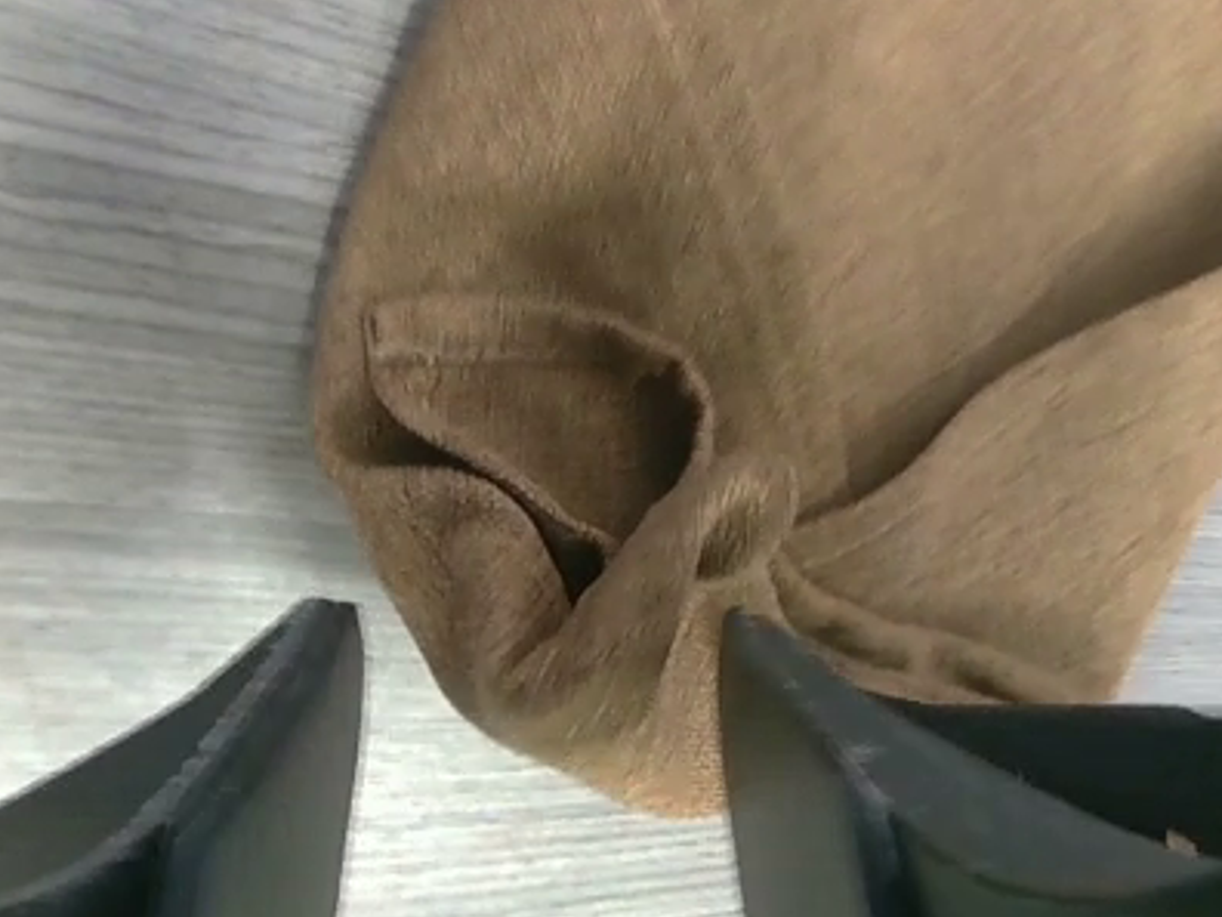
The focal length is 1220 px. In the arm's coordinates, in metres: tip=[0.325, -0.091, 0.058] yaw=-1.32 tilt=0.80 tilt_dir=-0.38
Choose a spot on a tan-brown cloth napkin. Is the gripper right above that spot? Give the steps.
Tan-brown cloth napkin: at (874, 162)
Where the gripper would land: (431, 566)
Error right in the picture ≈ 0.091 m
Error up in the picture ≈ 0.056 m
Picture right, in the arm's axes = (cos(yaw), sin(yaw)) = (cos(-1.32), sin(-1.32)) = (0.248, -0.969)
Picture up, in the arm's axes = (-sin(yaw), cos(yaw)) = (0.969, 0.248)
Move = error right × picture right + error up × picture up = 0.091 × (0.248, -0.969) + 0.056 × (0.969, 0.248) = (0.077, -0.074) m
New position = tip + move = (0.325, -0.091) + (0.077, -0.074) = (0.402, -0.165) m
Length of the move = √(0.077² + (-0.074)²) = 0.107 m
Lined up (within 0.02 m)? 0.107 ≥ 0.02, so no
